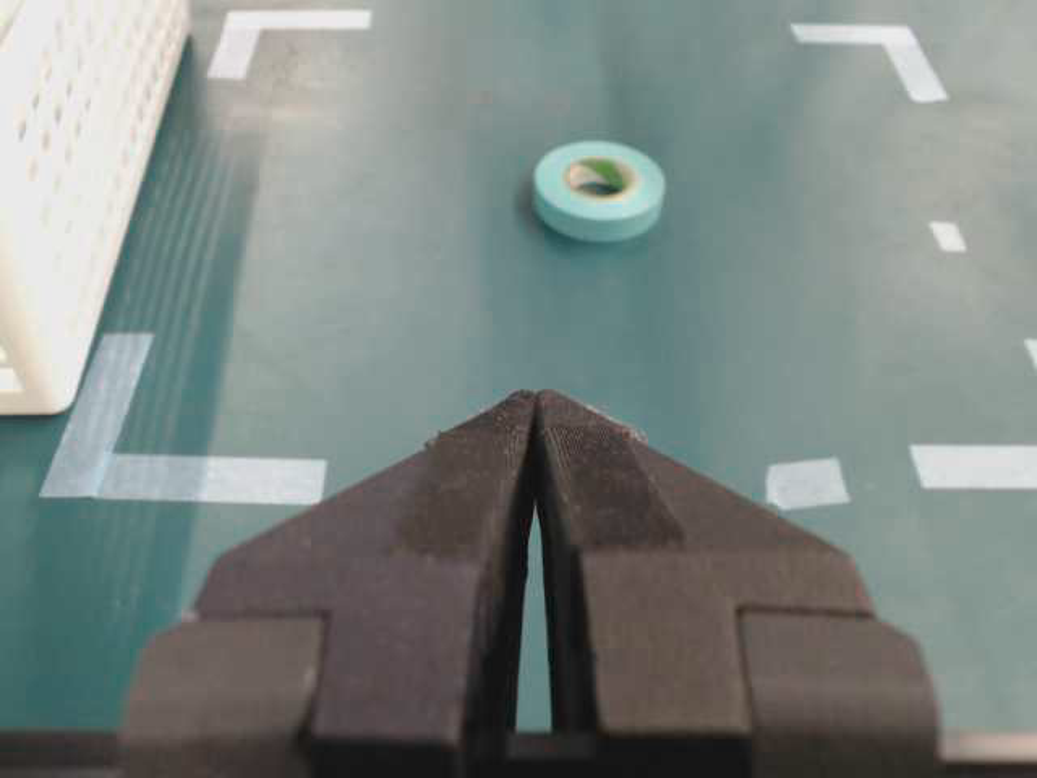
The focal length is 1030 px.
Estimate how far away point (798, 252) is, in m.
0.41
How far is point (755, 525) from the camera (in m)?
0.09
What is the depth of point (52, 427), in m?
0.34
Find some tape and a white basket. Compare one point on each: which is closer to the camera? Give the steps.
Tape: pixel (600, 193), depth ≈ 43.0 cm
White basket: pixel (88, 65), depth ≈ 35.1 cm
Comparison: 35.1 < 43.0
Answer: white basket
